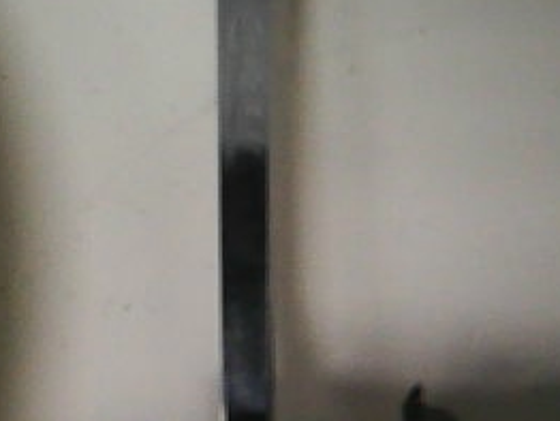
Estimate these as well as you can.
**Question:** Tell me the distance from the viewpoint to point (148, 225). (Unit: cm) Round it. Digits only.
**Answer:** 14

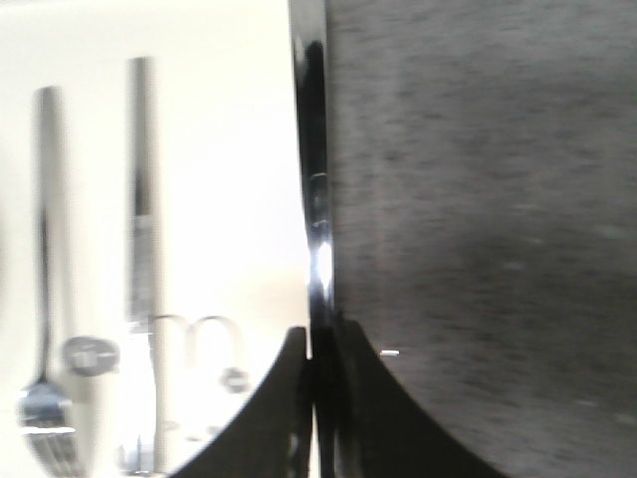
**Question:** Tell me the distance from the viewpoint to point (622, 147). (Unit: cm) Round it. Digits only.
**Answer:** 19

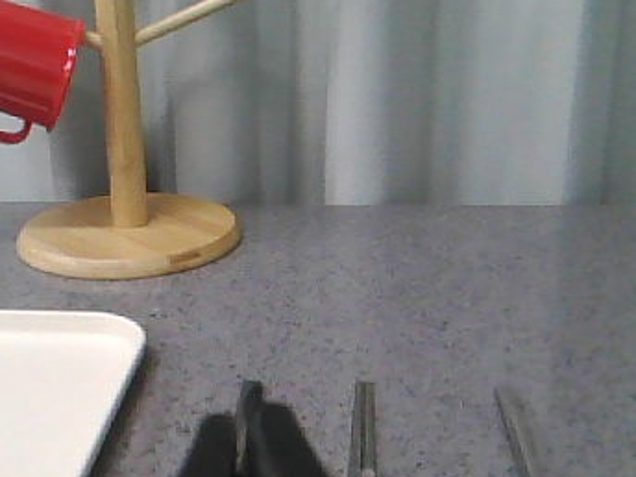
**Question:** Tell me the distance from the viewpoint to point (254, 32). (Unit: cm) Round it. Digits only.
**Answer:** 66

